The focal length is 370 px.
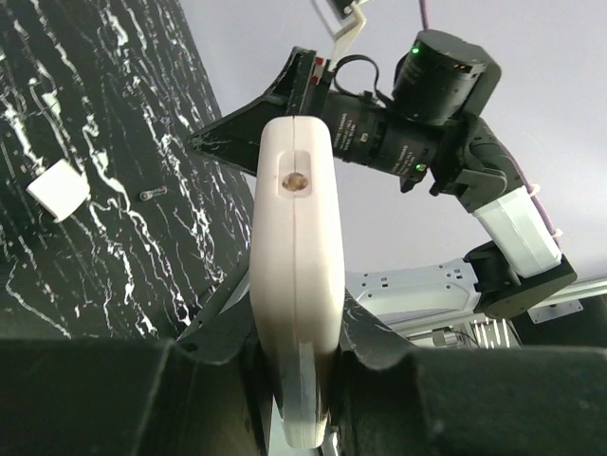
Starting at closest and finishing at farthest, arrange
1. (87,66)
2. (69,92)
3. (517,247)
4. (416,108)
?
(416,108) < (69,92) < (87,66) < (517,247)

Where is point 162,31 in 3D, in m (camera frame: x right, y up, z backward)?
(-0.220, 0.308, -0.566)

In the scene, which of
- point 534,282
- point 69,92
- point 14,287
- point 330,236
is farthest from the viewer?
point 534,282

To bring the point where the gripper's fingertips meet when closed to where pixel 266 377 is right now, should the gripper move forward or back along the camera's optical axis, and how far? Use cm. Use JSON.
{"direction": "back", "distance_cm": 5.4}

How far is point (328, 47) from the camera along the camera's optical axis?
0.718 m

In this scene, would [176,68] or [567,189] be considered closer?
[176,68]

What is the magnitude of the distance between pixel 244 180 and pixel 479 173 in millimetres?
503

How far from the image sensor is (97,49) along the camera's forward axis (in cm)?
39.7

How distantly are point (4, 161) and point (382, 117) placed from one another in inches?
11.41

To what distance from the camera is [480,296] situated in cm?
48.9

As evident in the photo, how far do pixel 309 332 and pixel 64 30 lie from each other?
1.404ft

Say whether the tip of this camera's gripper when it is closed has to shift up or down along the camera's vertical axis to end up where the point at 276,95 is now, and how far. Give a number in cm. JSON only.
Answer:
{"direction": "up", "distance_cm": 12.2}

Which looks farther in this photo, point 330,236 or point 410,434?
point 330,236

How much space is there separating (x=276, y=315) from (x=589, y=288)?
96.6 cm

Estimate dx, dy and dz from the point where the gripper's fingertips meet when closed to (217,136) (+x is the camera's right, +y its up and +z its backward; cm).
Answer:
(-6.8, 9.6, -14.7)

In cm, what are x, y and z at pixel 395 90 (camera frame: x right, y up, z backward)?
(7.5, 11.6, -30.4)

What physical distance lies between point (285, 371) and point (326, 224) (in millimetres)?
33

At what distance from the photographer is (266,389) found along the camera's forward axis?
9.7 cm

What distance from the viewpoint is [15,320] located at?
0.238 meters

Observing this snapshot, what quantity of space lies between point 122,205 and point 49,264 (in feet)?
0.359

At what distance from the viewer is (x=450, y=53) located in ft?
0.874

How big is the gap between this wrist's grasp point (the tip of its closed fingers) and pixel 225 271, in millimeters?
421

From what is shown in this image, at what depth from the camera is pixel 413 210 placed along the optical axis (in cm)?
80.3

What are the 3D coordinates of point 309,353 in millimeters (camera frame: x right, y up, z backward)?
(1, -24, -73)

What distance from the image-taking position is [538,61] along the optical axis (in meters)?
0.680

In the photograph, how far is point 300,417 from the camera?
9.6 cm

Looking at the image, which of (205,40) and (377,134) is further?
(205,40)
